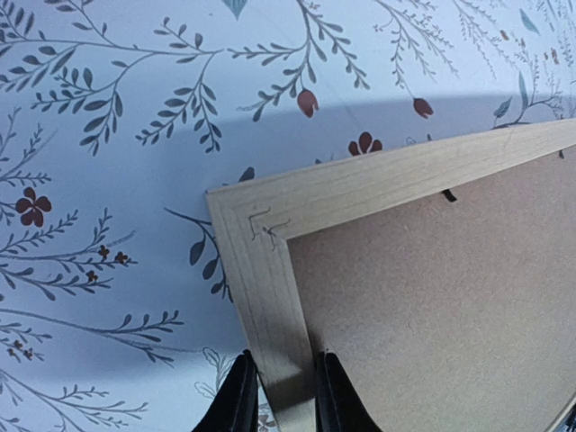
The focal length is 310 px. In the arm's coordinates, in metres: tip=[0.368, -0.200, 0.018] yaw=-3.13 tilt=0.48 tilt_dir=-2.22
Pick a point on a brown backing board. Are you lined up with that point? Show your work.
Brown backing board: at (441, 301)
Where the gripper would land: (286, 367)
Offset right in the picture ≈ 0.068 m
Offset up in the picture ≈ 0.012 m
Picture right, in the arm's axes = (cos(yaw), sin(yaw)) = (cos(-3.13), sin(-3.13)) = (-1.000, -0.012)
Picture up, in the arm's axes = (-sin(yaw), cos(yaw)) = (0.012, -1.000)
Move = offset right * picture right + offset up * picture up = 0.068 * (-1.000, -0.012) + 0.012 * (0.012, -1.000) = (-0.068, -0.013) m
Target = tip + move = (0.368, -0.200) + (-0.068, -0.013) = (0.300, -0.213) m
Distance to move = sqrt((-0.068)^2 + (-0.013)^2) = 0.069 m
Lined up (within 0.02 m)? 0.069 >= 0.02, so no
